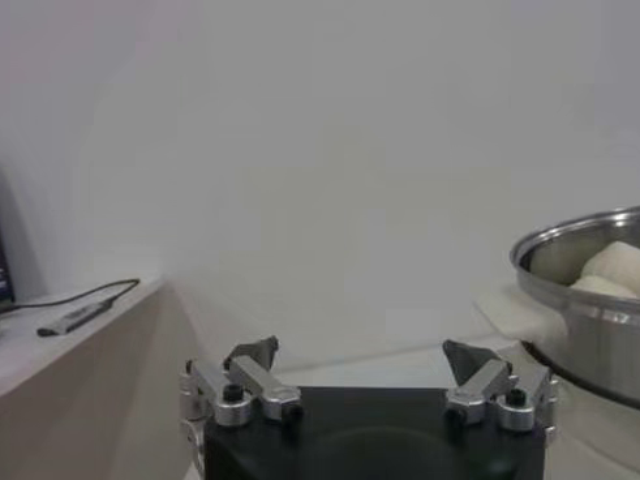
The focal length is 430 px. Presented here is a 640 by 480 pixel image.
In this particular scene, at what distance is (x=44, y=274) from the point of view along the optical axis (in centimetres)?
74.3

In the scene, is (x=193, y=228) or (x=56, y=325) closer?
(x=56, y=325)

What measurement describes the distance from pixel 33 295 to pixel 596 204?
926 millimetres

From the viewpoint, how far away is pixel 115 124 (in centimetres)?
68.1

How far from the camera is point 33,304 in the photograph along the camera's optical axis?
0.667 m

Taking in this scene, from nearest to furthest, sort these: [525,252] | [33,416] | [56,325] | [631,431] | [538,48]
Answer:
1. [631,431]
2. [525,252]
3. [56,325]
4. [538,48]
5. [33,416]

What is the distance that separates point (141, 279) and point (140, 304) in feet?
0.195

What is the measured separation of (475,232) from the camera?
0.658m

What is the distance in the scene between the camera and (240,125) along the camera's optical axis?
663mm

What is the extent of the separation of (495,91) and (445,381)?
1.399ft

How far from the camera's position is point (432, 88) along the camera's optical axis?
0.625 metres

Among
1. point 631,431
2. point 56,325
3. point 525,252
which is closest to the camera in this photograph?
point 631,431

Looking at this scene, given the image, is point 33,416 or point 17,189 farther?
point 33,416

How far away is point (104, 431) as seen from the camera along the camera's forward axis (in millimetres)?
799

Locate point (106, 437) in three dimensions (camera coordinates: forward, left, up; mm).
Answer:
(801, 390, -361)

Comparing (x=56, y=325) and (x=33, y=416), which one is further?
(x=33, y=416)

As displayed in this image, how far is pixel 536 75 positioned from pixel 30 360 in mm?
723

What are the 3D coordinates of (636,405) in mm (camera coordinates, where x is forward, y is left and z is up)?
(260, -203, -106)

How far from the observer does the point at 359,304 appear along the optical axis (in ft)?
2.293

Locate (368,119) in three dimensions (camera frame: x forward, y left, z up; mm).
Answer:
(643, -73, 181)

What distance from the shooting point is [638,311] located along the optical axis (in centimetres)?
24.4

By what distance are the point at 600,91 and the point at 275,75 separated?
1.573ft

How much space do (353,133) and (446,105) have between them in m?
0.144
